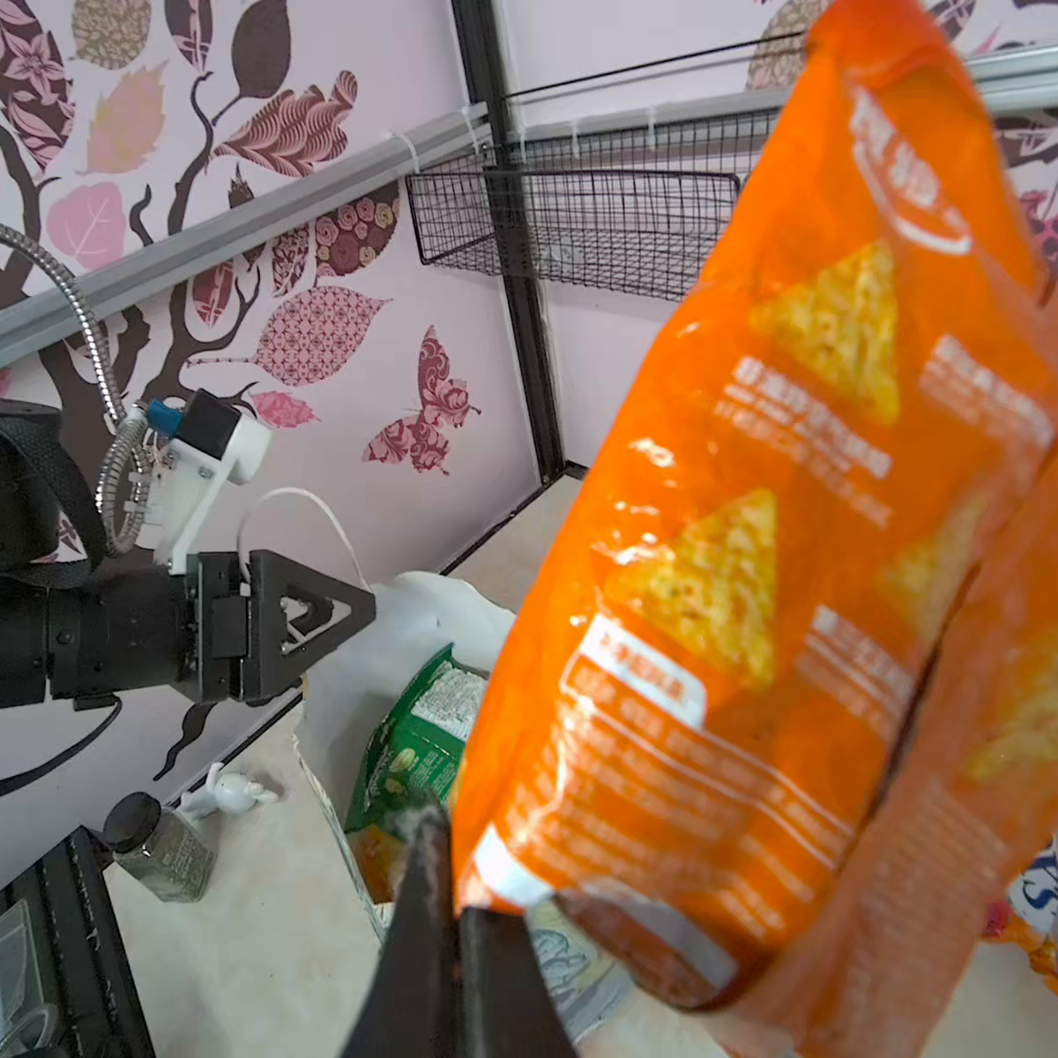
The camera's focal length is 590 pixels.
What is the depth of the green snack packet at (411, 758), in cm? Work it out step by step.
Real size ≈ 12.6 cm
Endpoints: (387, 831), (451, 644)
Size in the image = √((451 − 387)² + (831 − 644)²) = 198 px
Depth = focal length × real size ÷ size in the image = 590 × 12.6 ÷ 198 = 37.5 cm
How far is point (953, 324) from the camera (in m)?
0.078
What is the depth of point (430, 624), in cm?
42.6
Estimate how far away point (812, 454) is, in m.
0.074
